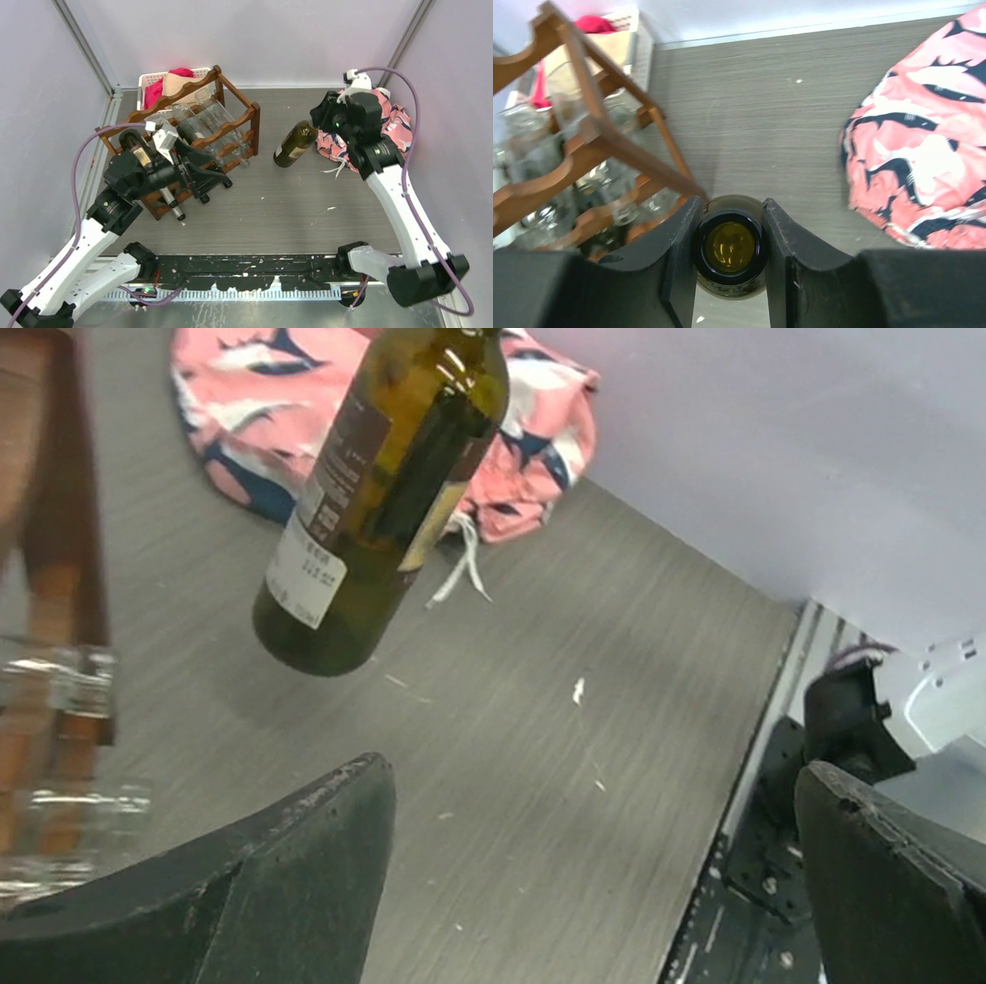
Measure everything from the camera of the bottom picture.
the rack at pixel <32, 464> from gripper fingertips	9.4 inches
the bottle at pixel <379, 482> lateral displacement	left: 4.2 inches
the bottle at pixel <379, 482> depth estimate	14.4 inches
